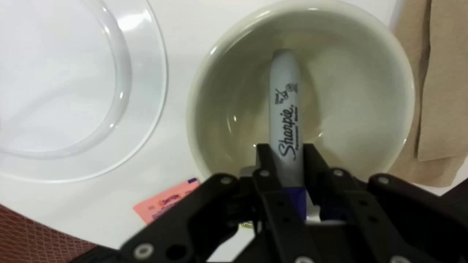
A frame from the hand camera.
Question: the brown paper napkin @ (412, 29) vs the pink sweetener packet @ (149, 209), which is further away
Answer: The pink sweetener packet.

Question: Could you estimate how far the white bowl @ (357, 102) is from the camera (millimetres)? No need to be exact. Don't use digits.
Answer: One hundred eighty-four millimetres.

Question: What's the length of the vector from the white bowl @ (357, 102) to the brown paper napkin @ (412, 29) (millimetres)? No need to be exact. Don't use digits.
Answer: Seventy-four millimetres.

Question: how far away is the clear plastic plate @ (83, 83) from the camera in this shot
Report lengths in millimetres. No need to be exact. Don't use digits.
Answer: One hundred ninety-two millimetres.

